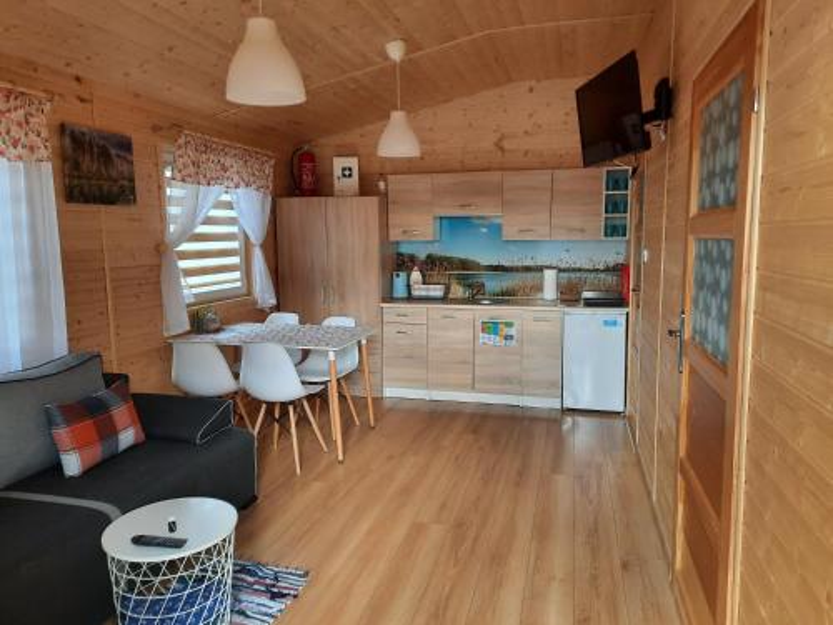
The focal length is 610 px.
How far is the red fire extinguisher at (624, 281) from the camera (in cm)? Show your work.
Opposite edges: (625, 262), (625, 304)
Actual size parallel to the image plane: about 34.0 cm
Size in pixels = 304 - 262 = 42 px
Distance = focal length * actual size / size in pixels = 610 * 34.0 / 42 = 493.8 cm
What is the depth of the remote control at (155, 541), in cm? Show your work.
Opposite edges: (130, 540), (187, 542)
Actual size parallel to the image plane: about 19.2 cm
Size in pixels = sqrt((187 - 130)^2 + (542 - 540)^2) = 57 px
Distance = focal length * actual size / size in pixels = 610 * 19.2 / 57 = 205.5 cm
